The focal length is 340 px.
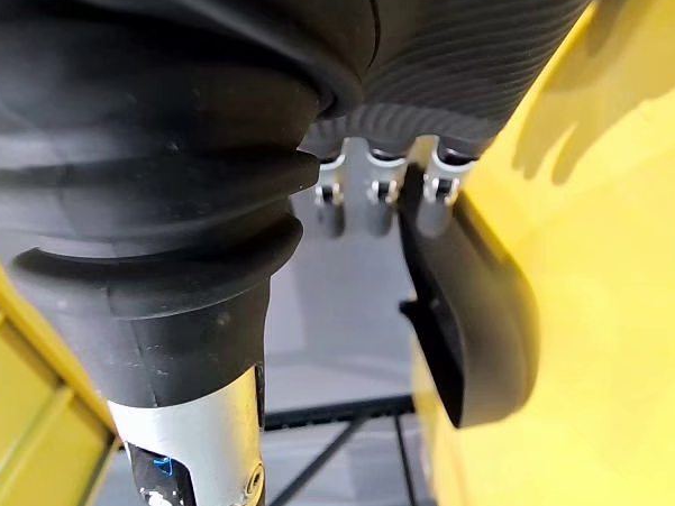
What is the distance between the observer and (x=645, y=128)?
117 millimetres

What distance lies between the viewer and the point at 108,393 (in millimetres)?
73

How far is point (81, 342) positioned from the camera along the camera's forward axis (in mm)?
67

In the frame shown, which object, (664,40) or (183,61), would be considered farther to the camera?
(664,40)

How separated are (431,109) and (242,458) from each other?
0.374 feet

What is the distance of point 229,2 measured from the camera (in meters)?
0.041

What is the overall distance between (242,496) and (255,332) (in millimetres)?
56

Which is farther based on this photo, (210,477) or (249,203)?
(210,477)

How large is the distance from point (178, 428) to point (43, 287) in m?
0.044

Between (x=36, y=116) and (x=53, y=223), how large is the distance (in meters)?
0.017

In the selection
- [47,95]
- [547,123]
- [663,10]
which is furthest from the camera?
[547,123]

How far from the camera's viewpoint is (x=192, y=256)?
6.1 cm

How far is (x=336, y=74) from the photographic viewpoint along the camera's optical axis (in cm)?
6.3

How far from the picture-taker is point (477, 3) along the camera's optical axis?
0.067m

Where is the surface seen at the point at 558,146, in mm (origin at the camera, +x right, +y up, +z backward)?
(102, 49, -159)

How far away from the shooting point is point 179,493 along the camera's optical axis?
0.084 meters

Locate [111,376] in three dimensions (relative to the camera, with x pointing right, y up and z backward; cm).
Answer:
(-4.8, -2.6, -7.0)
